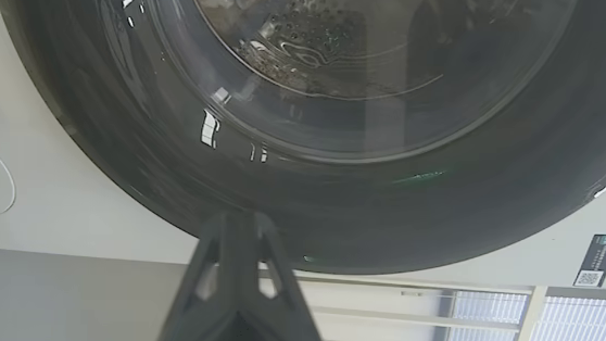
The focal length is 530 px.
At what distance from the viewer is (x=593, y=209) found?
44.6 centimetres

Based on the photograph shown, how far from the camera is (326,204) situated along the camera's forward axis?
418mm

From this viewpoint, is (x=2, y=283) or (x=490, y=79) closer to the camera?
(x=490, y=79)

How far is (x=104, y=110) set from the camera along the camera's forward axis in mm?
369

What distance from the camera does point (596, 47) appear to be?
0.342 meters

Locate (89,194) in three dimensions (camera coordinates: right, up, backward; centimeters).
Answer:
(-20.0, -2.4, -48.4)

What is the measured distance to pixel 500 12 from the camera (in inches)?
14.12

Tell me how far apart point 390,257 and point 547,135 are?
14.4cm

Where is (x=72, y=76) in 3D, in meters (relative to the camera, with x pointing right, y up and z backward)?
(-0.162, 0.065, -0.356)

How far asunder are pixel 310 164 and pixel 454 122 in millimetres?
109

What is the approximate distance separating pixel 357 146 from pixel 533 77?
0.129 m

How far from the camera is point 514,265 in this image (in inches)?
19.21

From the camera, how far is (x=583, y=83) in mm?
354

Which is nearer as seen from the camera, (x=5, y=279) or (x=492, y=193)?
(x=492, y=193)

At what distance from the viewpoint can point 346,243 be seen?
42.6 cm

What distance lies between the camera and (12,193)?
19.43 inches

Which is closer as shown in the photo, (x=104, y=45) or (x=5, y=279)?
(x=104, y=45)

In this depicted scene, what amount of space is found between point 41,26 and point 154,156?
12.1cm

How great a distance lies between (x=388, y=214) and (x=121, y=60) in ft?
0.748

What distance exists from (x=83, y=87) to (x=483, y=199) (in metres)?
0.299

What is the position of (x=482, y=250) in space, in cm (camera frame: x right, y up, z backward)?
(13.4, -6.0, -41.9)
